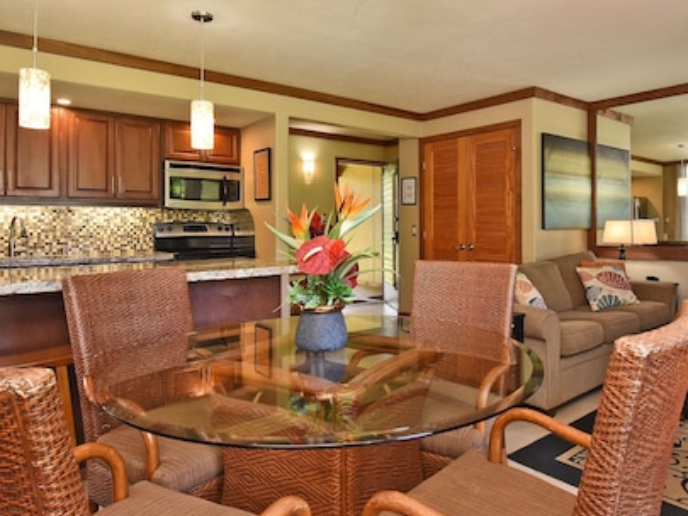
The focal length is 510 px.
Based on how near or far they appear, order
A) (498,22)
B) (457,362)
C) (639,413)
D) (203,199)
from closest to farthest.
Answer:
(639,413) < (457,362) < (498,22) < (203,199)

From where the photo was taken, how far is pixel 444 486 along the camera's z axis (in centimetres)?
130

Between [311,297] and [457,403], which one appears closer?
[457,403]

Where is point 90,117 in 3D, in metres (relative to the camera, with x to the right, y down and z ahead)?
(-2.17, -1.23, 4.57)

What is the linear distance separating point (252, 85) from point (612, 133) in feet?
12.5

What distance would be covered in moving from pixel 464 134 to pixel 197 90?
105 inches

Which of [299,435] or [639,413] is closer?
[639,413]

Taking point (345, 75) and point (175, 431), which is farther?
point (345, 75)

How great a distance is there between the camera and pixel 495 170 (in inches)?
193

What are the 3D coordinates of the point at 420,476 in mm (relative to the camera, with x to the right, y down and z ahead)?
(271, 749, 1760)

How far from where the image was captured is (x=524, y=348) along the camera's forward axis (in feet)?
5.94

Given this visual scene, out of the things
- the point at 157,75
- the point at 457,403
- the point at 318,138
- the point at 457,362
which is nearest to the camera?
the point at 457,403

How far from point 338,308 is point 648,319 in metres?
3.16

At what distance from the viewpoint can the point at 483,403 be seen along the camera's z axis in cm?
132

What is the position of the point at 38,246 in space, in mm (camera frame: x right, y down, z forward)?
(-2600, -107, 4622)

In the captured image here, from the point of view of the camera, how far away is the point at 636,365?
687 mm

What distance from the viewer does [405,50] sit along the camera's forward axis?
361 centimetres

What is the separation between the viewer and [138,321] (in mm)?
1956

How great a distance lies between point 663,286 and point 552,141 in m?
1.65

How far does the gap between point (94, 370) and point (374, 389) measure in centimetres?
91

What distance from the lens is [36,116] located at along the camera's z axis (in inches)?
102

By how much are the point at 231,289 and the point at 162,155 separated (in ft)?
7.90

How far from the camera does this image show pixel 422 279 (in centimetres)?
223
